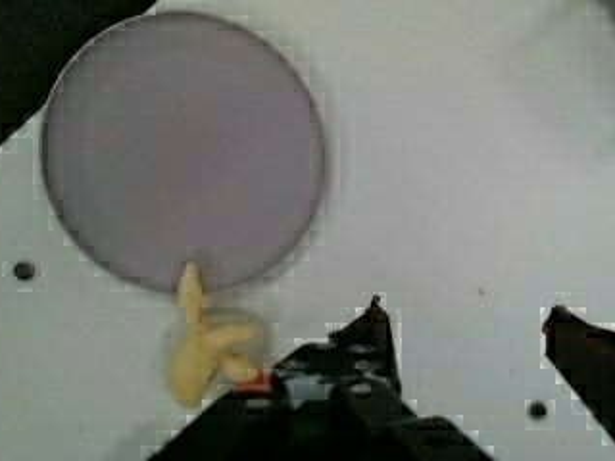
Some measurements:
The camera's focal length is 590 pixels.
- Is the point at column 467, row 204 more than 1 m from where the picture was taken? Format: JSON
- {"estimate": false}
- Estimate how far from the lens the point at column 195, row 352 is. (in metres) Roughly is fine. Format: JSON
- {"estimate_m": 0.50}
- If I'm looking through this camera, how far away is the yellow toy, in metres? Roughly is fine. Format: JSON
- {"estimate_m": 0.50}
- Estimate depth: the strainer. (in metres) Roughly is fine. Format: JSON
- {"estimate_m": null}
